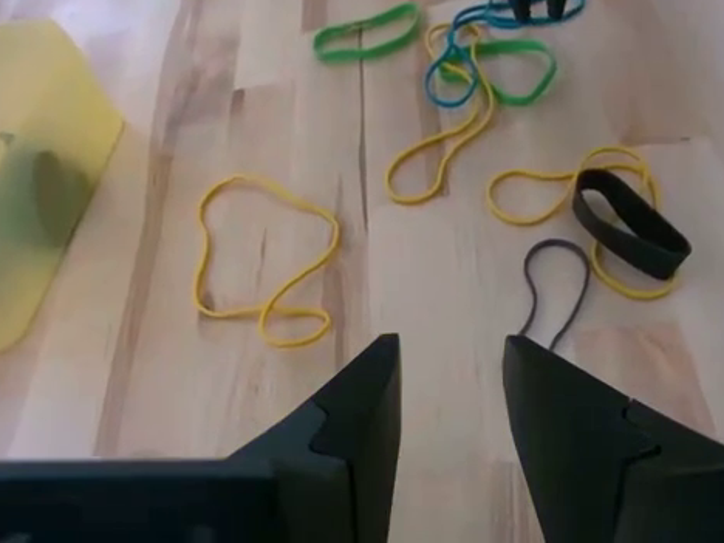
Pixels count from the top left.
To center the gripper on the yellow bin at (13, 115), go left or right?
left

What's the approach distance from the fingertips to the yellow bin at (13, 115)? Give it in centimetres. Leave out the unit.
16.9

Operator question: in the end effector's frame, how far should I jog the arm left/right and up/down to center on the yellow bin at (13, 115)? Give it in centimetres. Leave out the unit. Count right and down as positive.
-21.4, -4.3

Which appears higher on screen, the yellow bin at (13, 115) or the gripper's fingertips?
the yellow bin at (13, 115)

